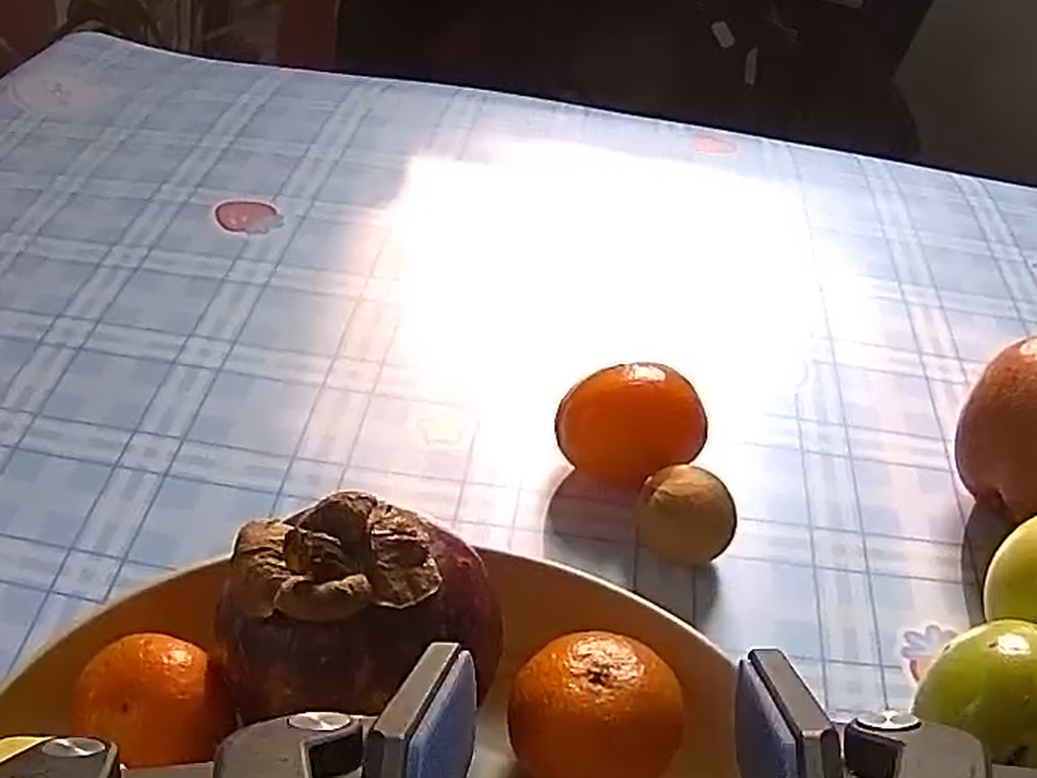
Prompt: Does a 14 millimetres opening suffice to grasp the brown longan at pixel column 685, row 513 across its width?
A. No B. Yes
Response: A.

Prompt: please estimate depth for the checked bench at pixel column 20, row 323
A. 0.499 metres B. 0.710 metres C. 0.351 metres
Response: C.

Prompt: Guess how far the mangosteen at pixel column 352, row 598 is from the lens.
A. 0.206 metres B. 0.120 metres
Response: A.

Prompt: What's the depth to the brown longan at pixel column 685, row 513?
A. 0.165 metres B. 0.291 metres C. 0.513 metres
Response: B.

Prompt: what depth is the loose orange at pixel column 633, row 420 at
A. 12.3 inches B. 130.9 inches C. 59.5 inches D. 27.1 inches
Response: A.

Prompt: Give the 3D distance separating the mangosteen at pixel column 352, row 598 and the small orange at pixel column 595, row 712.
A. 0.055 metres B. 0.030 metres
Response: A.

